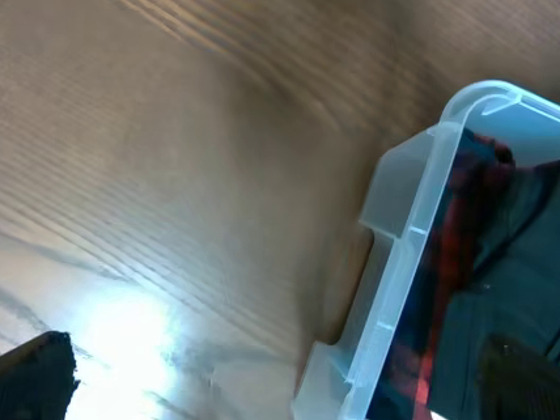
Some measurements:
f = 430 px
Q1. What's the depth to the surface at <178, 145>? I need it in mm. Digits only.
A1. 327

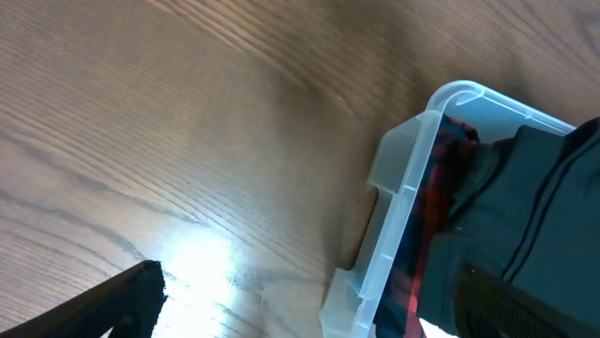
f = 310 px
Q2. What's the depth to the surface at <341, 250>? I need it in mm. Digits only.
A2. 347

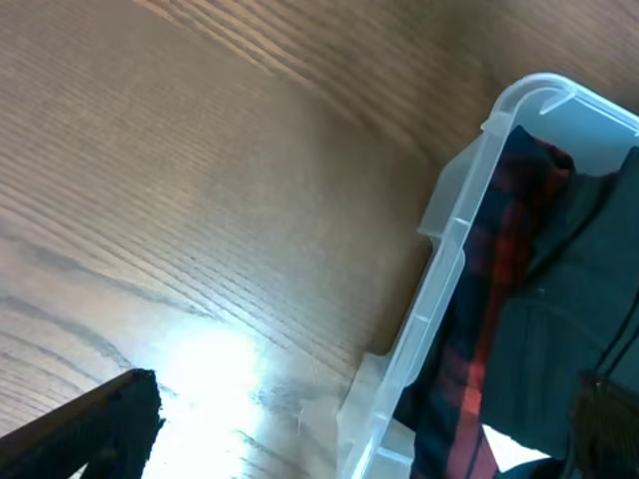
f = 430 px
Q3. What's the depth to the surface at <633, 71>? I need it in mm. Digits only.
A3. 345

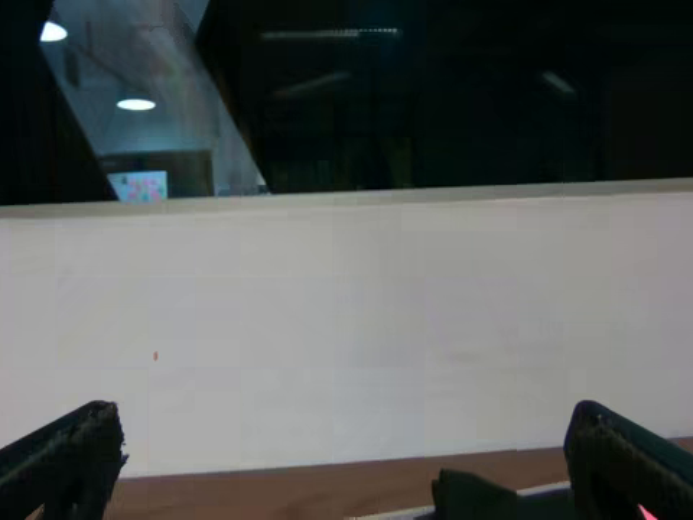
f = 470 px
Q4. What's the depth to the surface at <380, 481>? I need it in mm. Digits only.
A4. 606

